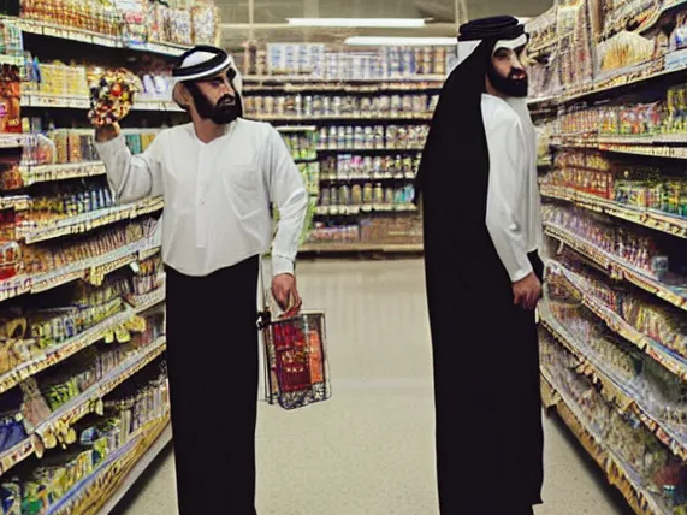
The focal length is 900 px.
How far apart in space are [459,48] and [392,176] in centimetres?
741

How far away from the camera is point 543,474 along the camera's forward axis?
362cm

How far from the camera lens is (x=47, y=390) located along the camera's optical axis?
10.8ft

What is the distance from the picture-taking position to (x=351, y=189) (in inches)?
421

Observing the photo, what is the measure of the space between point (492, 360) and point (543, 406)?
1.86 m

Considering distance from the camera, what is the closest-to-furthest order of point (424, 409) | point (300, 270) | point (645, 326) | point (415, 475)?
point (645, 326)
point (415, 475)
point (424, 409)
point (300, 270)

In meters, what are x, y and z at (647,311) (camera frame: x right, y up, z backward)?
(1.11, -0.20, -3.28)

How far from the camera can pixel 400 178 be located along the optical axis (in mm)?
10785

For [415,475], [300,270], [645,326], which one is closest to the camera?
[645,326]

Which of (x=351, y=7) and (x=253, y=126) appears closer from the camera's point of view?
(x=253, y=126)

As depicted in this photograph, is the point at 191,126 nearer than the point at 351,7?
Yes

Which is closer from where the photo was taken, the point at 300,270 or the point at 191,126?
the point at 191,126

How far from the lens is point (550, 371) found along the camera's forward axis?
15.7 feet

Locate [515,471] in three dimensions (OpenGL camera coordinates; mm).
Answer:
(608, -755, -3194)

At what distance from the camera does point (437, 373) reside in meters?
3.24

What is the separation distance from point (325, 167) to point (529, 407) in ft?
25.1

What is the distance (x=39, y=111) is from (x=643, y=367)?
2.70 meters

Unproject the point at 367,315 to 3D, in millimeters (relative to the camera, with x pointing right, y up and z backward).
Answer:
(200, -484, -7493)

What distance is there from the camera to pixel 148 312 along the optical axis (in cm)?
453

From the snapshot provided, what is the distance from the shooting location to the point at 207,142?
10.7 feet

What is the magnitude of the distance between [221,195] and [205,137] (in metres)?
0.25

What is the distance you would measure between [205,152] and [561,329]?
2176 mm

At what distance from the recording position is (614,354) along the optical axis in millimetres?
3693
